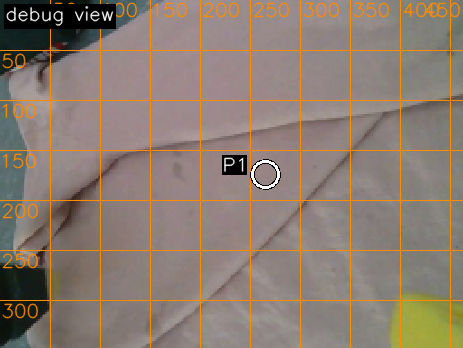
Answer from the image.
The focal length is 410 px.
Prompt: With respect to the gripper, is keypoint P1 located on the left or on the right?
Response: right

